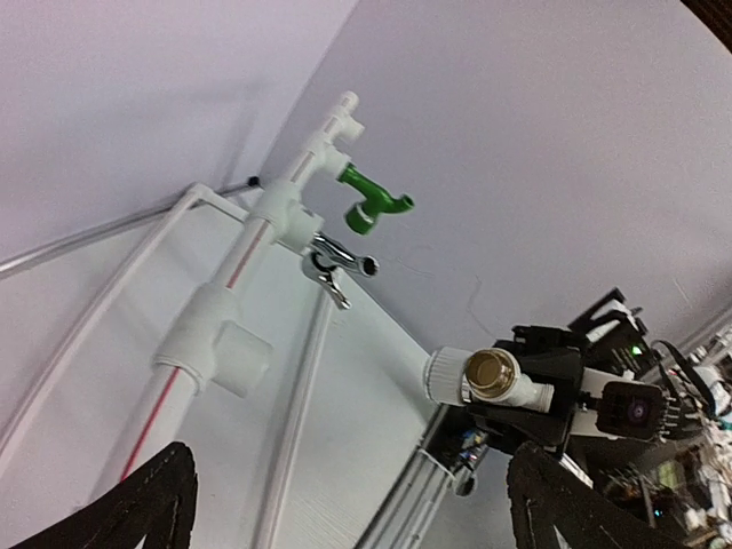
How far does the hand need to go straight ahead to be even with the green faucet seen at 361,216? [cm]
40.8 centimeters
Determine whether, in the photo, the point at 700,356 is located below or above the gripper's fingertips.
Above
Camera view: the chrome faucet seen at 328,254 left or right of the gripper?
Left
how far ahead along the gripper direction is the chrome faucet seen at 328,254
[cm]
25.9 centimeters
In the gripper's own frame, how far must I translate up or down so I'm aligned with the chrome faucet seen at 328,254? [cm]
Down 5.2 centimeters
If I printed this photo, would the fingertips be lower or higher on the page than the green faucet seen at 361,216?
Lower
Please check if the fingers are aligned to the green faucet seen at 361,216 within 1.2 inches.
No
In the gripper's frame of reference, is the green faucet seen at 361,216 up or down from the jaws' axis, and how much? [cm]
Down 6.5 centimeters
